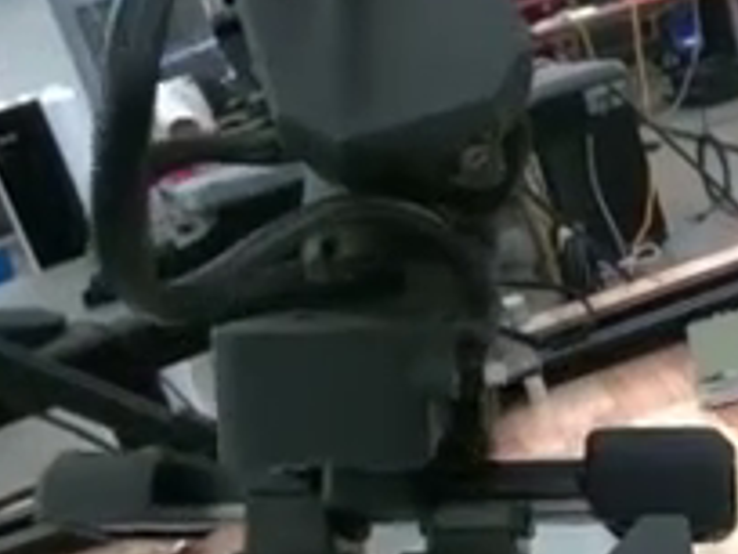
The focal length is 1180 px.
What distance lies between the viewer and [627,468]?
0.945ft

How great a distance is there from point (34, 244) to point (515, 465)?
172.2 centimetres

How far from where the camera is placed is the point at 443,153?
0.27m

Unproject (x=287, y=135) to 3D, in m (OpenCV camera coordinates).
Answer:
(-0.016, -0.030, 0.267)

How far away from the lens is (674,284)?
83.8 centimetres

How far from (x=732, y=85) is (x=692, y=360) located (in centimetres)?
451.0

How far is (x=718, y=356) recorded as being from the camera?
2.278ft

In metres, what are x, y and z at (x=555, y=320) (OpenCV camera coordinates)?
(0.139, 0.032, 0.856)

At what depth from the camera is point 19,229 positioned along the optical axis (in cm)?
197.4

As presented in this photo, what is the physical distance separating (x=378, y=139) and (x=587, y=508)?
0.358 feet

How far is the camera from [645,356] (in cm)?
77.0

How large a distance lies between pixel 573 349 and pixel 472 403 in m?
0.50

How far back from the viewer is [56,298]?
131.3cm

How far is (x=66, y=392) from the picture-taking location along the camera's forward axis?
76.8 cm

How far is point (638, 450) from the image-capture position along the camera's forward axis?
28.9cm

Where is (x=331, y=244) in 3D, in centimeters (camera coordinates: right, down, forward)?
(-0.7, -0.7, 28.5)
